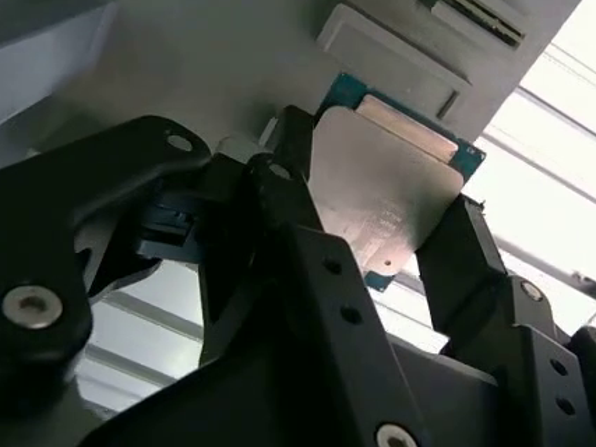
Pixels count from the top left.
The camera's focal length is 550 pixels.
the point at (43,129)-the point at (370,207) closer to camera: point at (370,207)
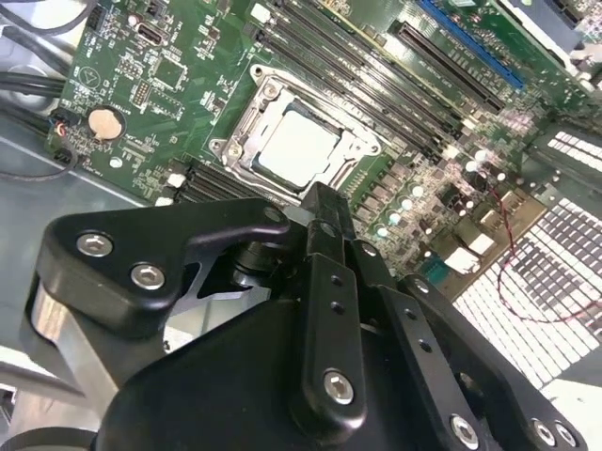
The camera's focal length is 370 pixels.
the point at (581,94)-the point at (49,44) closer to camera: point at (581,94)
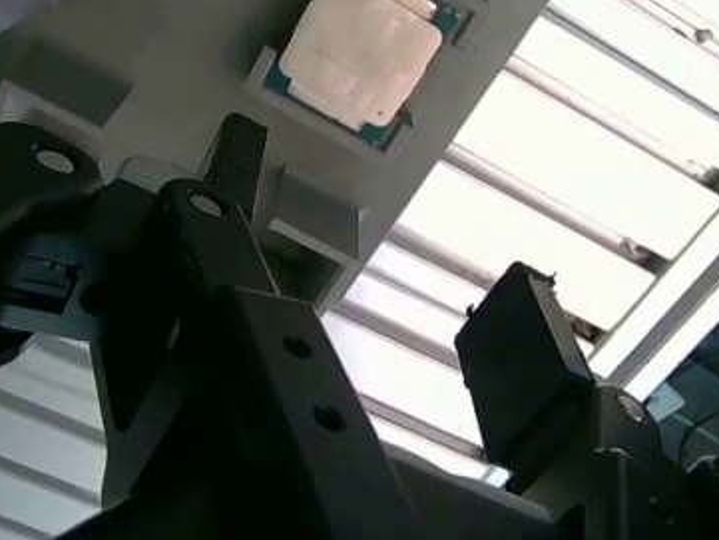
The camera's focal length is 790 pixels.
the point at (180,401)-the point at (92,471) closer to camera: point at (180,401)
